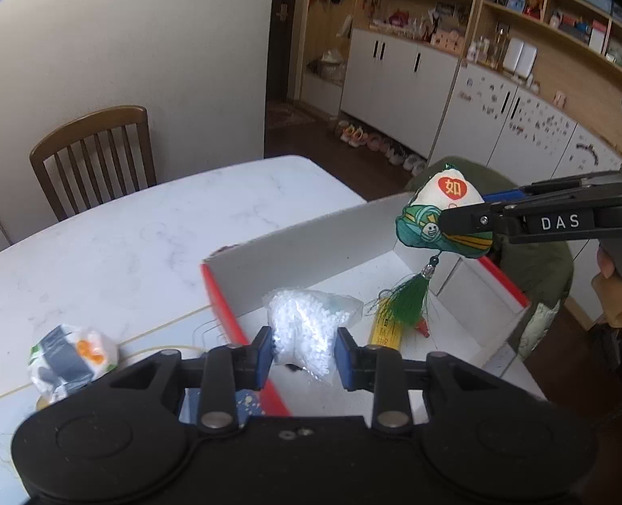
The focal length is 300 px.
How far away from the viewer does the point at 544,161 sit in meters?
1.252

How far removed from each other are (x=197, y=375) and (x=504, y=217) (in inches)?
6.19

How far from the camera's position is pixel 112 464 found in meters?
0.036

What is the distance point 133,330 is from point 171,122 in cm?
99.7

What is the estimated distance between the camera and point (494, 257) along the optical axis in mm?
693

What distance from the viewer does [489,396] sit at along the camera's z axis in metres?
0.059

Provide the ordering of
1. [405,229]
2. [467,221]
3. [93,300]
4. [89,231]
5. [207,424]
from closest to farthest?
[207,424] → [467,221] → [405,229] → [93,300] → [89,231]

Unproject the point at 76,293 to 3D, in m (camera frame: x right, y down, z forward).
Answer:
(-0.327, 0.054, 0.321)

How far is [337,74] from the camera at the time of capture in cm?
232.5

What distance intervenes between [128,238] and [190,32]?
897 millimetres

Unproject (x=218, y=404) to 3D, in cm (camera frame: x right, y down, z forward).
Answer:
(-2.2, 3.6, 6.3)

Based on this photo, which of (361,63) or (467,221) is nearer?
(467,221)

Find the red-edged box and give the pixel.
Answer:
[393,239]

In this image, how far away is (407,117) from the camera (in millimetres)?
1951

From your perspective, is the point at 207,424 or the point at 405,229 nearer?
the point at 207,424

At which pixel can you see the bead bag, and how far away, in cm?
(309,319), 15.2 cm

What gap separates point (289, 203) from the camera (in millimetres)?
498

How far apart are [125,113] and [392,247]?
0.921 metres

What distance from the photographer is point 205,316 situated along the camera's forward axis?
0.334 meters
